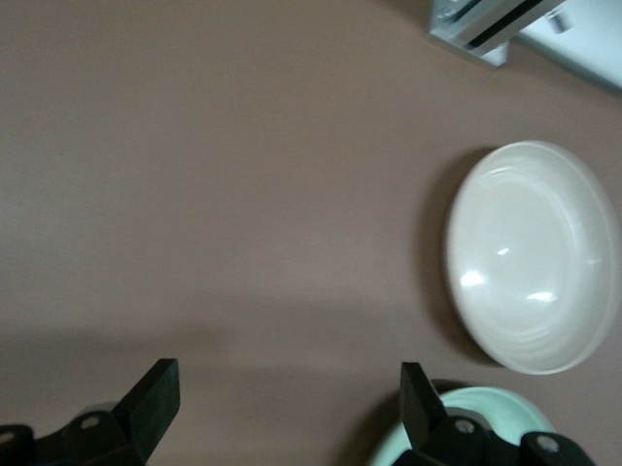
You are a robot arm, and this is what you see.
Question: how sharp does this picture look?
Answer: a bit soft and blurry

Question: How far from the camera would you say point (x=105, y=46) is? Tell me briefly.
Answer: Roughly 0.241 m.

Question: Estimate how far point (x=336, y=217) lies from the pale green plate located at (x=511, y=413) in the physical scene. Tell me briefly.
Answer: The distance is about 0.217 m.

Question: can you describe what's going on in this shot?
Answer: a shiny white dish sits on a plain brownish surface, with a pale green dish partly hidden below it. two black gripper fingers reach in from the bottom edge, and part of a silvery metal frame shows in the top right corner.

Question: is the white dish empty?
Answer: yes, there's nothing in it.

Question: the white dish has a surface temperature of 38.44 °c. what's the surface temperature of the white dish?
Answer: the white dish's surface is at 38.44 °c.

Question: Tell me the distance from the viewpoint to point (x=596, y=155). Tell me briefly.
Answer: 0.436 m from the camera.

